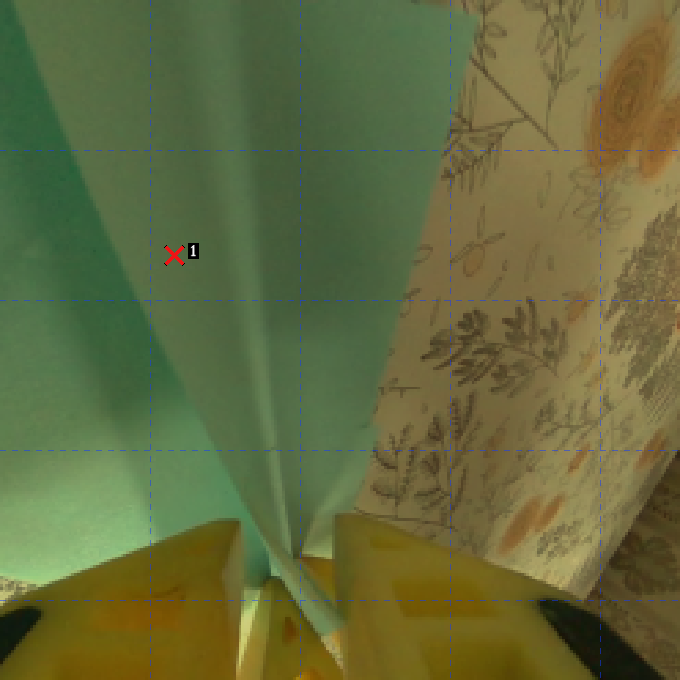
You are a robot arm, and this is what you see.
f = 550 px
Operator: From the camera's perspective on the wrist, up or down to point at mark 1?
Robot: up
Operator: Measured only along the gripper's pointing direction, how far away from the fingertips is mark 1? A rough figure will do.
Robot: 2 centimeters
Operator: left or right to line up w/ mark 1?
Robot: left
